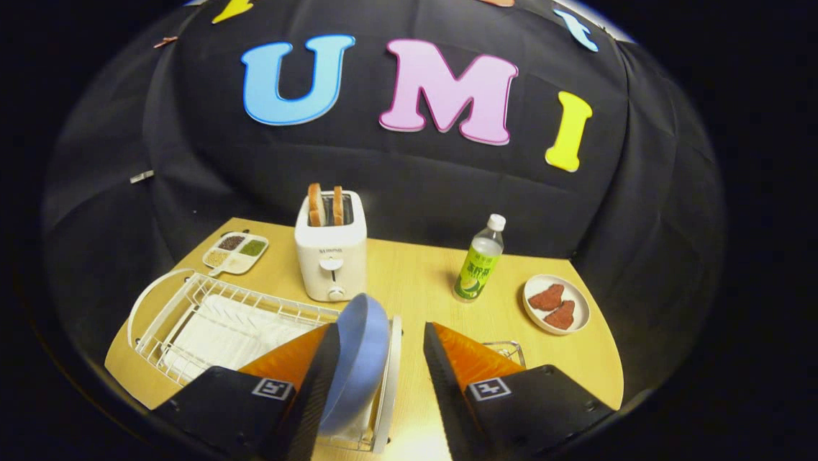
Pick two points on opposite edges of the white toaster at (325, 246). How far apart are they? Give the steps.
Real size ~ 10.7 cm
Edges: (297, 248), (365, 244)
Apparent size = sqrt((365 - 297)**2 + (248 - 244)**2) = 68 px
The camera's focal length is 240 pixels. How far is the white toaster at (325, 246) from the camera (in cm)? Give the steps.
Depth = focal length * real size / apparent size = 240 * 10.7 / 68 = 37.8 cm
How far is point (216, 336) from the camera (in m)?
0.283
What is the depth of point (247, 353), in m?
0.276
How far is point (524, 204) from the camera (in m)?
0.631
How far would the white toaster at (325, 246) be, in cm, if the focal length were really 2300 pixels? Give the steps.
Depth = focal length * real size / apparent size = 2300 * 10.7 / 68 = 361.9 cm
